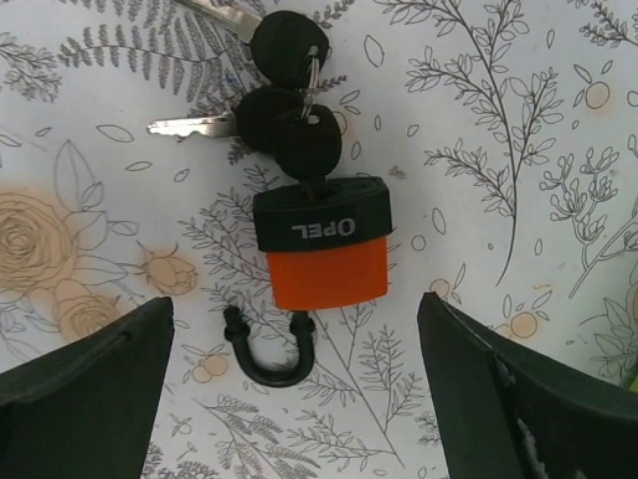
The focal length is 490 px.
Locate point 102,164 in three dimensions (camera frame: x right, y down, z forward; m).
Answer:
(-0.076, -0.026, 0.168)

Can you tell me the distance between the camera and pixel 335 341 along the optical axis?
0.203 m

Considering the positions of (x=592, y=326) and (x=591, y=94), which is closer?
(x=591, y=94)

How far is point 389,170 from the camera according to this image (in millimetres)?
178

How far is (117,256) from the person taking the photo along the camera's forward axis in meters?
0.181

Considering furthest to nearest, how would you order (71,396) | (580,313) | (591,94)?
1. (580,313)
2. (591,94)
3. (71,396)

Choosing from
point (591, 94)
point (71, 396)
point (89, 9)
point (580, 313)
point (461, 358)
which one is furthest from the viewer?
point (580, 313)

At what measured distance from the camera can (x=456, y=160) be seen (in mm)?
179

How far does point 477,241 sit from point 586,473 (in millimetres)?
134

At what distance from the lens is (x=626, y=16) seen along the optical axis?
0.166 m

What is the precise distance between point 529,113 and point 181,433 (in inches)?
7.57

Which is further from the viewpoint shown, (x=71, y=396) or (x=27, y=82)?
(x=27, y=82)

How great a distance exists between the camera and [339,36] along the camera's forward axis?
160mm

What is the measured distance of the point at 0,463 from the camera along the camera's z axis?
2.43 inches

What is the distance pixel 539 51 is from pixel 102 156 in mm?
154

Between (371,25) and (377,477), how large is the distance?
197 millimetres

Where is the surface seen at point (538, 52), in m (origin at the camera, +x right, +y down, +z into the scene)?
(0.074, -0.063, 0.167)

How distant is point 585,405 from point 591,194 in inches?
5.61

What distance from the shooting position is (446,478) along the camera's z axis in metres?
0.236

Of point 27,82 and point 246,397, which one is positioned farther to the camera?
point 246,397

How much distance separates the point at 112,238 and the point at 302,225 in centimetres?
7.5

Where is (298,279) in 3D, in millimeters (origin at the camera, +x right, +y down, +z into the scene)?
(-7, 14, 166)

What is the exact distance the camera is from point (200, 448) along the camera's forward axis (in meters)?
0.217
